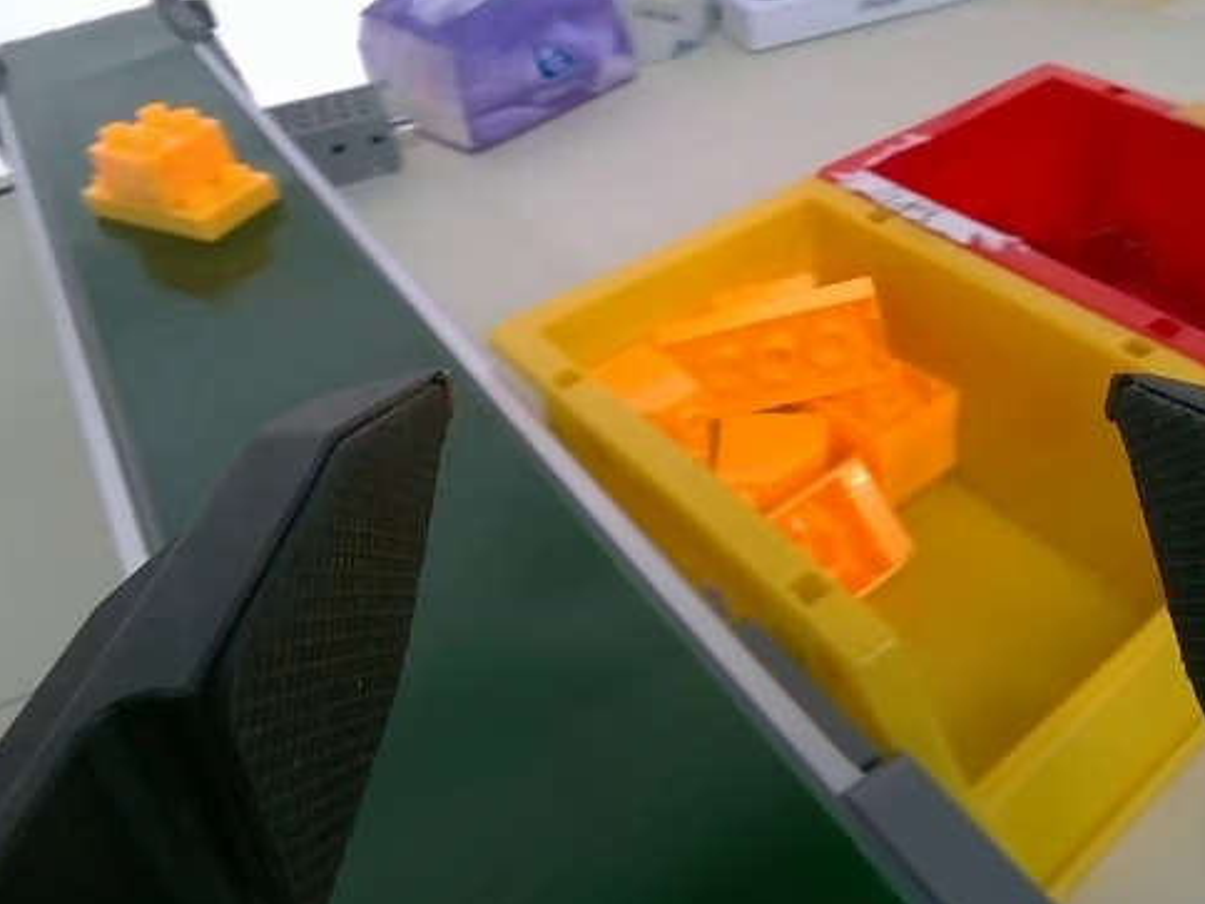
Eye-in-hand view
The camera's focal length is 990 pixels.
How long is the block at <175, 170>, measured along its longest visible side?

2.5 inches

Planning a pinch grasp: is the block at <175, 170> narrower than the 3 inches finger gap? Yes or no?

Yes

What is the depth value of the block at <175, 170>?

12.7 inches

